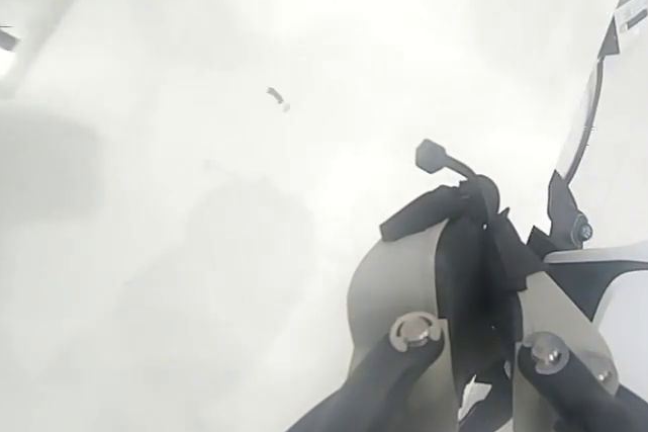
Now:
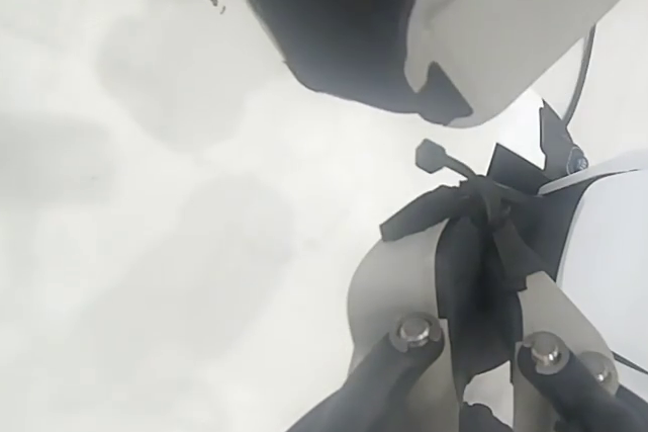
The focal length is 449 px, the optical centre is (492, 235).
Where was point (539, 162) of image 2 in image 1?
[546, 228]
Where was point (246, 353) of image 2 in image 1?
out of view
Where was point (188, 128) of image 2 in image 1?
[235, 227]
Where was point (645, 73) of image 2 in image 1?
[642, 140]
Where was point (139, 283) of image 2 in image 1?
[158, 395]
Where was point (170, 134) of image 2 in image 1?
[216, 233]
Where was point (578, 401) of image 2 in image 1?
on the gripper
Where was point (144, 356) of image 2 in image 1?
out of view
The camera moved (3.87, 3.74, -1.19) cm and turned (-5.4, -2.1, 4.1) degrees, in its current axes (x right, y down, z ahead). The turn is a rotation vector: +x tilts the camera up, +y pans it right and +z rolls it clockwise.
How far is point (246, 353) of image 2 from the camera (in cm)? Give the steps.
Same point in image 1: out of view, so can't triangulate
Estimated depth: about 26.2 cm
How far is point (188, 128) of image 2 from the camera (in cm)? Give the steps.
Same point in image 1: (235, 227)
Lens distortion: small
Without the rotation = (235, 227) rotated by (5.4, 2.1, -4.1) degrees = (254, 203)
Disparity in y = 203 - 128 = 75 px
Pixels from centre = 203 - 235 = -32 px
Depth = (focal length * move down - pixels from centre * move ahead) / disparity = (449 * 3.74 - (-32) * (-1.19)) / 75 = (1679.26 - 38.08) / 75 = 1641.18 / 75 = 21.9 cm
